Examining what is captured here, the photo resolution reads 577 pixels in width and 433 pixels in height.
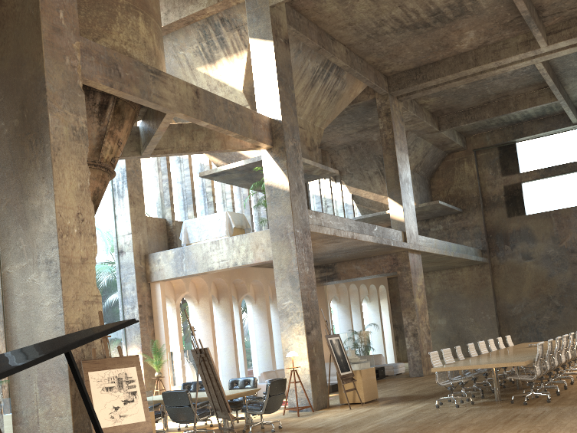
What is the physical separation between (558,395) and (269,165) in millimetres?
7406

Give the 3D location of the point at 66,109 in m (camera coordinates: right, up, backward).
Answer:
(-2.79, 1.33, -8.57)

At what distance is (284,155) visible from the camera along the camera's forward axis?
14.6 m

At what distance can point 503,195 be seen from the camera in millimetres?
28786

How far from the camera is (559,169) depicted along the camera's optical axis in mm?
27756

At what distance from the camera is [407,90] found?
70.3 feet

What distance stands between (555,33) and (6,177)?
15.9 m

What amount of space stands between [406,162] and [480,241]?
28.0ft

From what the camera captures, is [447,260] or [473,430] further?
[447,260]

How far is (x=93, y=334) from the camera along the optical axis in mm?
1656

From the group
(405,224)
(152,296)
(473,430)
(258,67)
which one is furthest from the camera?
(405,224)

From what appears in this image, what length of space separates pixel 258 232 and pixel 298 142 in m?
2.20

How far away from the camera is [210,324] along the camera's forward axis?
59.7 feet

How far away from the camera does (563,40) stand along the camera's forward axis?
19088 mm

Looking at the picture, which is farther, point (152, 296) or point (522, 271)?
point (522, 271)

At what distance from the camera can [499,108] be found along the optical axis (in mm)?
25186

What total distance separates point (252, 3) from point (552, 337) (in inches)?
747

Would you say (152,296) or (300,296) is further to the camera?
(152,296)

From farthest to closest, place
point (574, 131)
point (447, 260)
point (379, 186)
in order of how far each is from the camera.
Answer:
1. point (574, 131)
2. point (379, 186)
3. point (447, 260)

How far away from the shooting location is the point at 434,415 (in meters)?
11.1

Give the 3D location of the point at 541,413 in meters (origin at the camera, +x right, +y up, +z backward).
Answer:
(3.87, -3.01, -10.11)

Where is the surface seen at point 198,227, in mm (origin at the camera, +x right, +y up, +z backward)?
(-2254, -279, -16942)

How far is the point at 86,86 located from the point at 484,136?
70.0 ft
